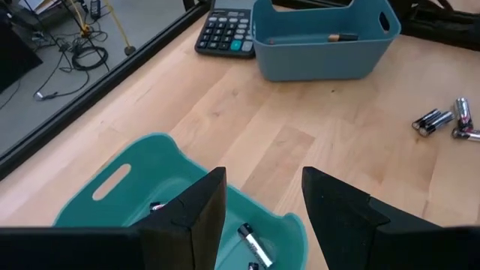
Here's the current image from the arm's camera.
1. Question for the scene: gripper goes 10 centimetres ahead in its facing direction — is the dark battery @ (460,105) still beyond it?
yes
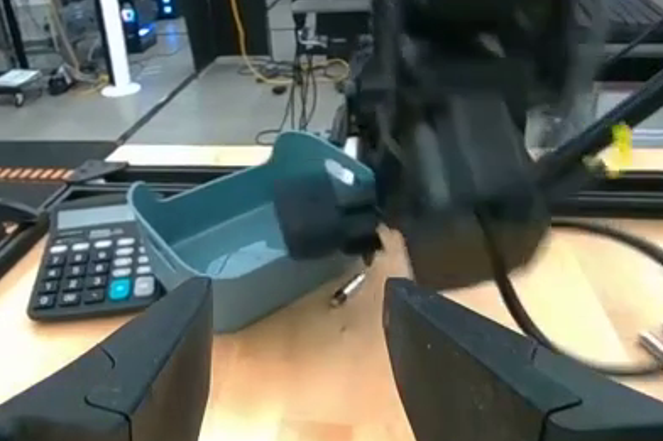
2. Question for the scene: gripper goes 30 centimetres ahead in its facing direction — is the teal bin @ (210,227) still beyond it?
yes
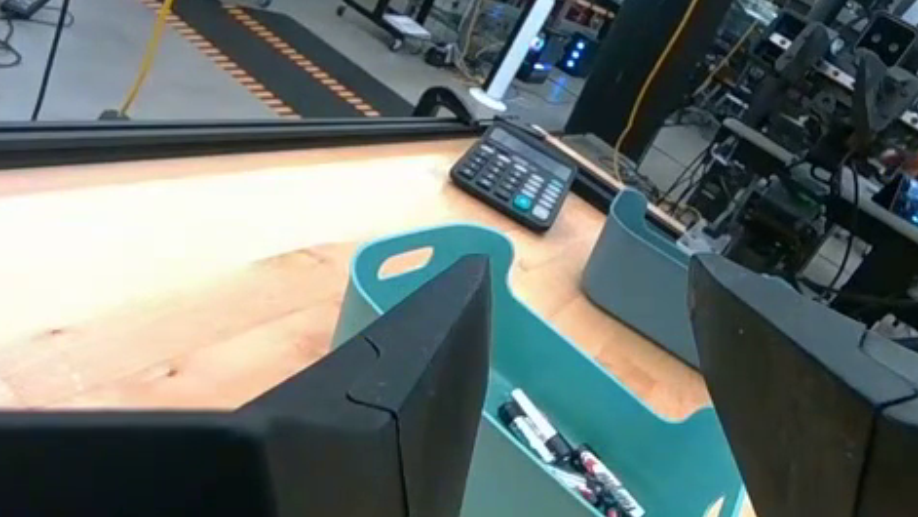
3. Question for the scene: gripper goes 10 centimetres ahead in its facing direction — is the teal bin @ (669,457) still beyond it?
yes
